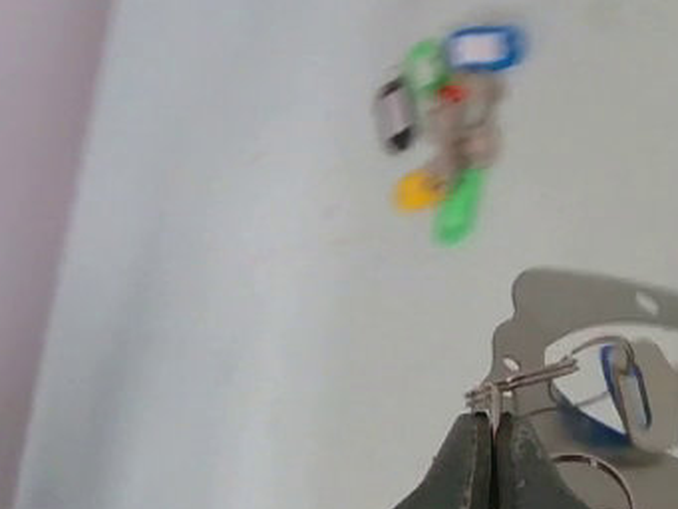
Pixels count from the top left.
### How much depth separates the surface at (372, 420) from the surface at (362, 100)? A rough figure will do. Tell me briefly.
About 0.08m further away.

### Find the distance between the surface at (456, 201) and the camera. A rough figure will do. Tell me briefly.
0.47m.

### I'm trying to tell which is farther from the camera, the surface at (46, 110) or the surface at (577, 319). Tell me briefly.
The surface at (46, 110), by depth.

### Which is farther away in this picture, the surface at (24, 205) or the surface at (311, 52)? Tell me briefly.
The farther one is the surface at (24, 205).

